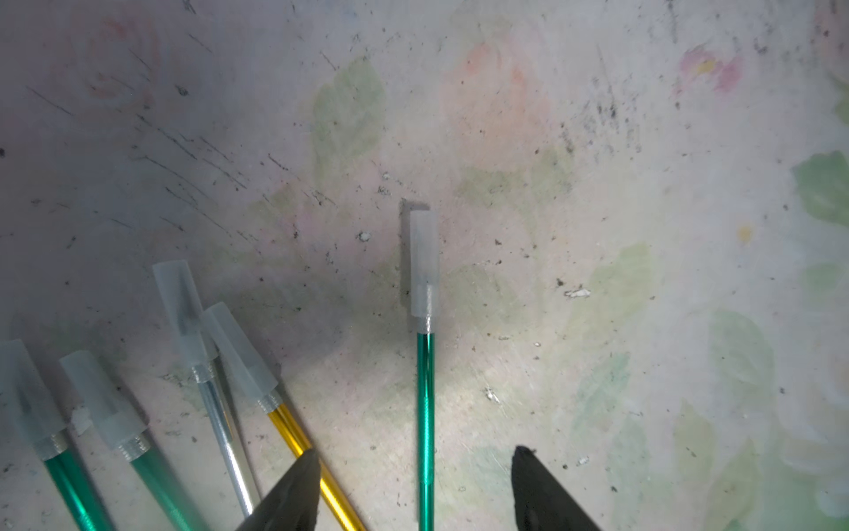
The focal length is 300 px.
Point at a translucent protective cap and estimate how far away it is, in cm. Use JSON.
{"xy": [119, 425], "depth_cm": 12.3}
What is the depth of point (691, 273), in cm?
13.5
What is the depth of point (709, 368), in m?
0.141
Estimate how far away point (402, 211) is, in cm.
12.3
